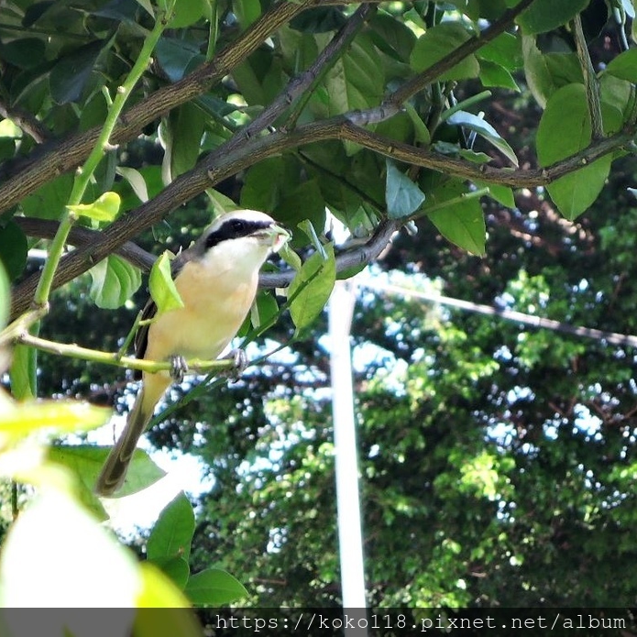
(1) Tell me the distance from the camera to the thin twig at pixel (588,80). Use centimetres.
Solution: 106.5 cm
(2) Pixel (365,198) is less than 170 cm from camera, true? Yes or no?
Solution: yes
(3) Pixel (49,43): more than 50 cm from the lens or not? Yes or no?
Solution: yes
